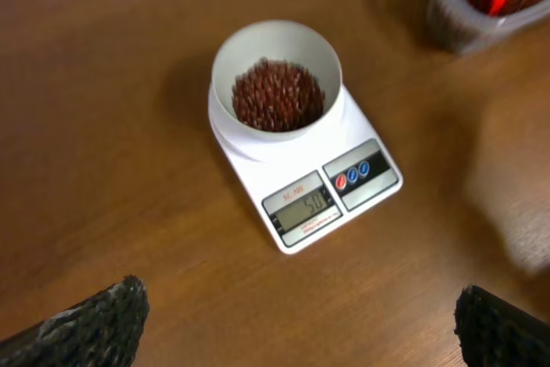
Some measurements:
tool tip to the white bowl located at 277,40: 300mm
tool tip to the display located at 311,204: 248mm
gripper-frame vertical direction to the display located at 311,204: down
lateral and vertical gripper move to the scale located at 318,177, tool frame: right 10mm, down 75mm
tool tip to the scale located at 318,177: 255mm
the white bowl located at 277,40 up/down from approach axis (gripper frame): up 56mm
